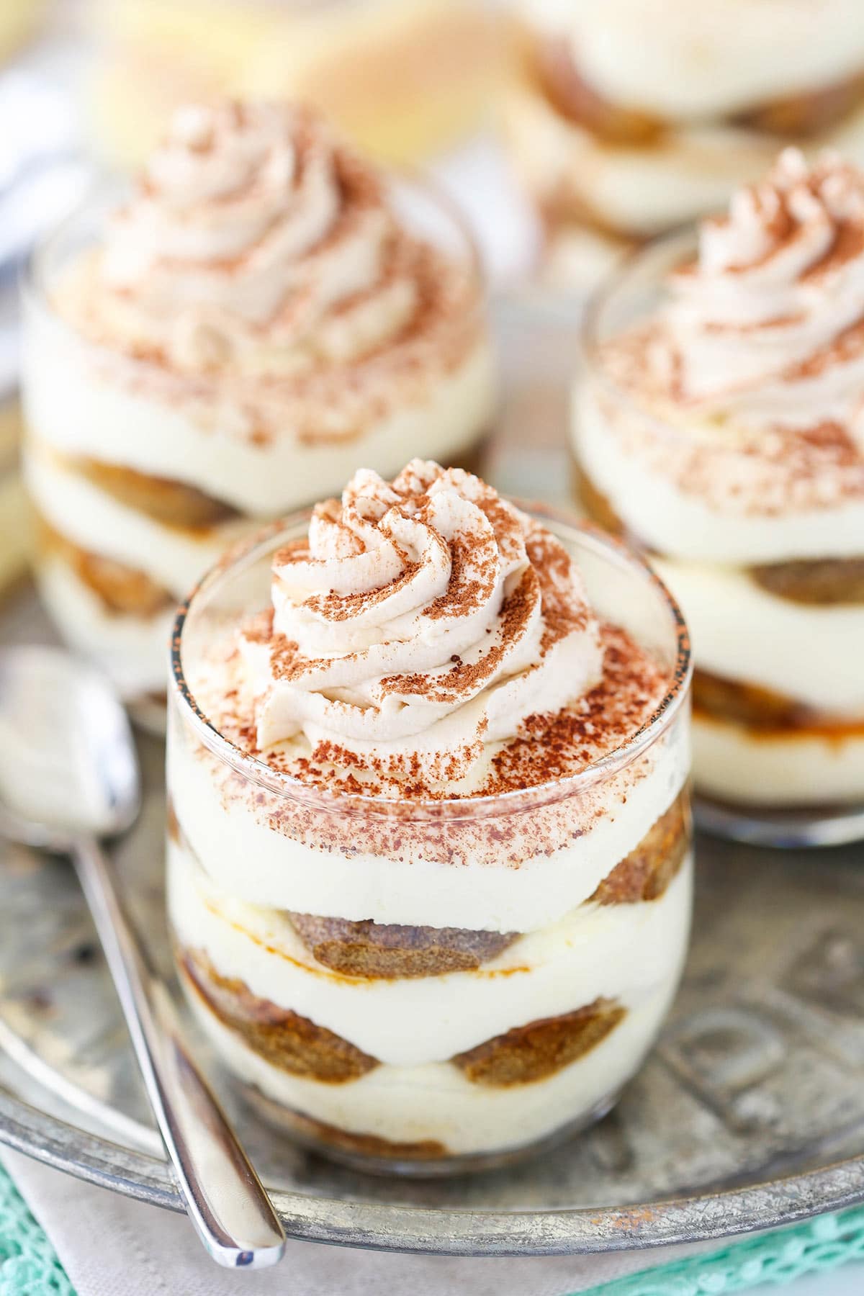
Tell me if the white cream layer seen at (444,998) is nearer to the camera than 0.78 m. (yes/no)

yes

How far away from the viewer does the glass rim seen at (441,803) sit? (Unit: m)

0.333 m

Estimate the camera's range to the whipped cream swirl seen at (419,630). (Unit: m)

0.351 m

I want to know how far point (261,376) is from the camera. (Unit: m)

0.448 m

